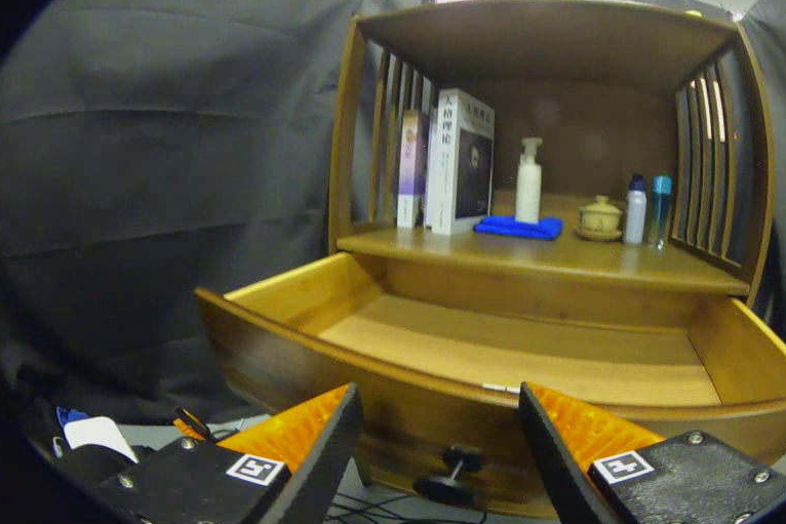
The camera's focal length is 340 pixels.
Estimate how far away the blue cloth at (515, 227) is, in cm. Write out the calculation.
Real size ≈ 14.7 cm
Endpoints: (474, 227), (561, 229)
Apparent size = sqrt((561 - 474)^2 + (229 - 227)^2) = 87 px
Distance = focal length * real size / apparent size = 340 * 14.7 / 87 = 57.4 cm
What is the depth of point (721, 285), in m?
0.283
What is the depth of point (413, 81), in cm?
57.8
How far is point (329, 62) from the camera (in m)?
0.984
